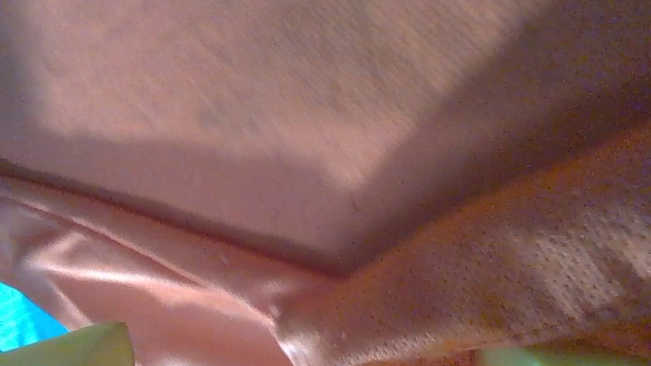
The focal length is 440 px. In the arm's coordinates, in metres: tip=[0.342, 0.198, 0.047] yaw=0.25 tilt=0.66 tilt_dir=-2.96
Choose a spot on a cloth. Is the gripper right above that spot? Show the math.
Cloth: pixel (201, 109)
Spot straight below the gripper: (342, 304)
Error right in the picture ≈ -0.063 m
Error up in the picture ≈ 0.035 m
Picture right, in the arm's axes = (cos(yaw), sin(yaw)) = (cos(0.25), sin(0.25)) = (0.969, 0.247)
Picture up, in the arm's axes = (-sin(yaw), cos(yaw)) = (-0.247, 0.969)
Move = error right · picture right + error up · picture up = -0.063 · (0.969, 0.247) + 0.035 · (-0.247, 0.969) = (-0.070, 0.018) m
Target = tip + move = (0.342, 0.198) + (-0.070, 0.018) = (0.272, 0.216) m
Distance to move = √((-0.070)² + 0.018²) = 0.072 m
Lined up (within 0.02 m)? 0.072 ≥ 0.02, so no
